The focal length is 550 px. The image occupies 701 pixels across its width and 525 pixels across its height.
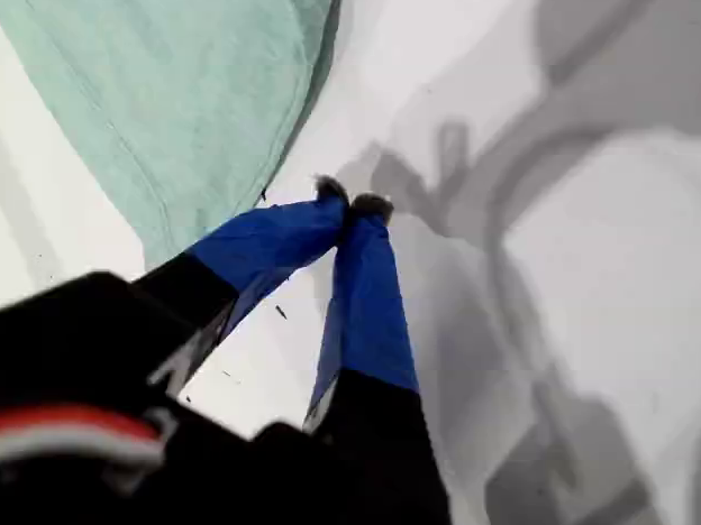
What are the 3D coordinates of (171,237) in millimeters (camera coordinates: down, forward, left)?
(-11, 247, 80)

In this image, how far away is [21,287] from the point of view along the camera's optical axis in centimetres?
33.7

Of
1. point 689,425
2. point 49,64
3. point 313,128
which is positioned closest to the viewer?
point 689,425

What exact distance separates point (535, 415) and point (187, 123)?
0.17 m

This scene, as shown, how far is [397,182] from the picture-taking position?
0.602ft

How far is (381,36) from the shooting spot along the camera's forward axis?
0.18 m

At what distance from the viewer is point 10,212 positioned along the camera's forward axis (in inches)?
12.95

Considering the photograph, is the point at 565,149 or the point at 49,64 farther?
the point at 49,64

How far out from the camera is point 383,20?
0.577 feet

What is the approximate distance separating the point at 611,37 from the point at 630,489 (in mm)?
126

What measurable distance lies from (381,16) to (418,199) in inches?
2.32

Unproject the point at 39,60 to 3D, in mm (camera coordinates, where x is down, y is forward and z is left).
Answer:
(-102, 278, 156)

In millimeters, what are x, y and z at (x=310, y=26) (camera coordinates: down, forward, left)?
(-79, 185, 13)

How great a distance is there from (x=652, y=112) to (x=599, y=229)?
0.03 meters

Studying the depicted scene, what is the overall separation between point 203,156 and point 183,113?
0.02m

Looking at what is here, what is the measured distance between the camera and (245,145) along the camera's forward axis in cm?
21.4

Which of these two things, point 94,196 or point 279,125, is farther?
point 94,196

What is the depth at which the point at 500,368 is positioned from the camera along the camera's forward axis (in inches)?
6.91

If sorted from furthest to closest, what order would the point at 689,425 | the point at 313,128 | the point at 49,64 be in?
1. the point at 49,64
2. the point at 313,128
3. the point at 689,425

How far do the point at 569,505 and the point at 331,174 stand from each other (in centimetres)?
13.2

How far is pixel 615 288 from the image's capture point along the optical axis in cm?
15.4

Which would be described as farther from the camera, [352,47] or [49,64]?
[49,64]

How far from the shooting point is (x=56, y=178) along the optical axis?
0.29 m
